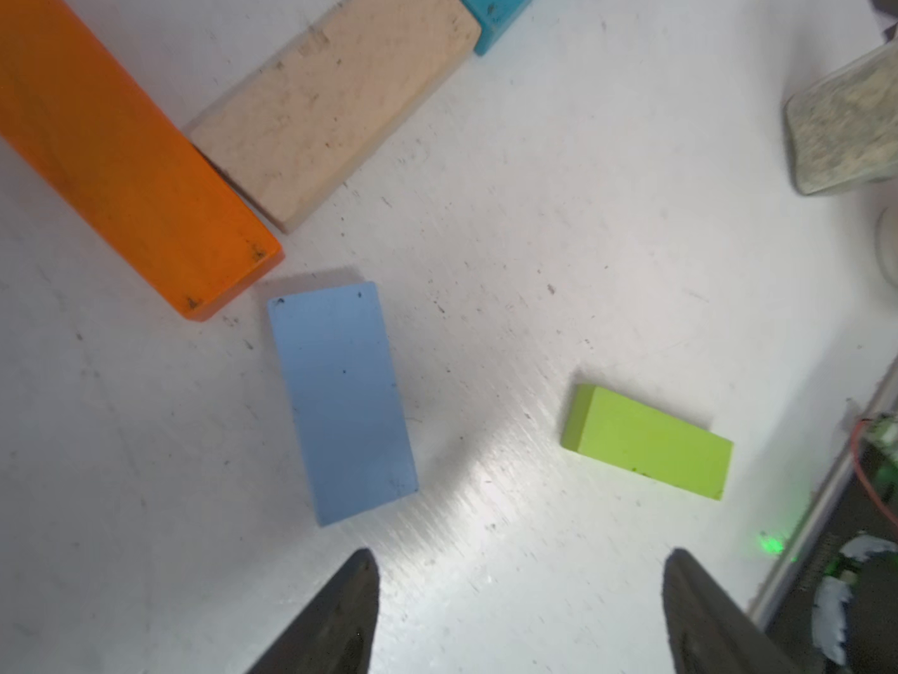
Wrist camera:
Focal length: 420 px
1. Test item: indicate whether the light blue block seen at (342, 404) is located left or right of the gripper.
left
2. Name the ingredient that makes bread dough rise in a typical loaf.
Yeast
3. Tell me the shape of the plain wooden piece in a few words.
A rectangular block
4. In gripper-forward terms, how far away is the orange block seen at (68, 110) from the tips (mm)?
41 mm
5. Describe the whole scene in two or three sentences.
Several colored blocks and a plain wooden one lie spread out on a scuffed, pale surface. Two dark gripper fingers reach in from the bottom edge. Along the right side are a rough grey object and some blurry clutter beyond the edge of the surface.
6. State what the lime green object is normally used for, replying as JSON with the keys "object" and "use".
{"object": "block", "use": "building and stacking in play"}
